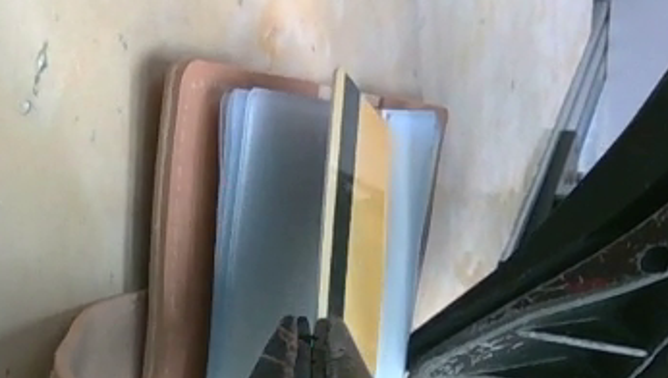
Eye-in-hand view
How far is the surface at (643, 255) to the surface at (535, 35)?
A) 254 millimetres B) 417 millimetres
A

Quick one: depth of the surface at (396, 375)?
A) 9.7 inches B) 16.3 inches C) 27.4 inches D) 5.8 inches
A

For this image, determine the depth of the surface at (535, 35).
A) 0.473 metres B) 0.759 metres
A

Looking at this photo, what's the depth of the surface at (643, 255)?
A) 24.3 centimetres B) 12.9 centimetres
A

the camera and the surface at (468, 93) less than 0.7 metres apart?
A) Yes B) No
A

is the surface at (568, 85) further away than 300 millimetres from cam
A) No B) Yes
B

